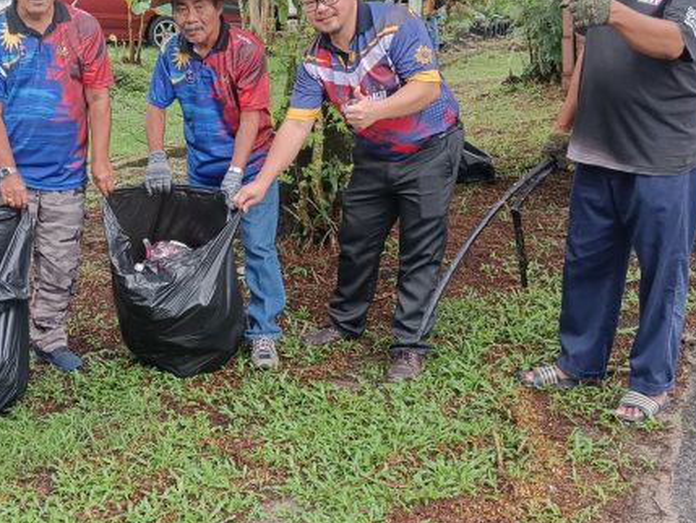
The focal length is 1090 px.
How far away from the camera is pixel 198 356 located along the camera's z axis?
4.40 m

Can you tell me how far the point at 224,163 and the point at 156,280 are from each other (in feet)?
2.06

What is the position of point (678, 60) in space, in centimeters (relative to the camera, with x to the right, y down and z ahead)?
(114, -70, 391)

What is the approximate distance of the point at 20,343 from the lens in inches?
157

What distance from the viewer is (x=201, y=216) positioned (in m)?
4.56

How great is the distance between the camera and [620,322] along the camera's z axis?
535cm

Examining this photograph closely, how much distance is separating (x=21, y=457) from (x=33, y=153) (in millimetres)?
1239

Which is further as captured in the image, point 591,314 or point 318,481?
point 591,314

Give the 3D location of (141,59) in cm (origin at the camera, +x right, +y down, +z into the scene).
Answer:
(-293, -288, 1517)

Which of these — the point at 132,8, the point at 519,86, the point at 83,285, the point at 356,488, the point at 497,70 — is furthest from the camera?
the point at 497,70

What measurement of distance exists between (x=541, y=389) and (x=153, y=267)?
163cm

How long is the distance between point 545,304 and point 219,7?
2230 mm

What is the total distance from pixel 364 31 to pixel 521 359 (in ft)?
5.13

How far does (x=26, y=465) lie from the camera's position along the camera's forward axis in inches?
145

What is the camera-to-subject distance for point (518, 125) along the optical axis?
1049 cm

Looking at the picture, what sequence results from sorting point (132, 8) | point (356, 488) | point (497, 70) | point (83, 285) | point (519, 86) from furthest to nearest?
point (497, 70), point (519, 86), point (132, 8), point (83, 285), point (356, 488)

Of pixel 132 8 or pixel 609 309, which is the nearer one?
pixel 609 309

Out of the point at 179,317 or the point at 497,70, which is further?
the point at 497,70

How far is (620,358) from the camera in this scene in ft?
16.1

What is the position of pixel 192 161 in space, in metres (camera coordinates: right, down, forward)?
(-0.67, -0.43, 4.60)

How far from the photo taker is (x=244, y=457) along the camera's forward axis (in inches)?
151

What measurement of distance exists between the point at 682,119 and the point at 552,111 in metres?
7.34

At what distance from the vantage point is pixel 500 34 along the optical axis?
2080 centimetres
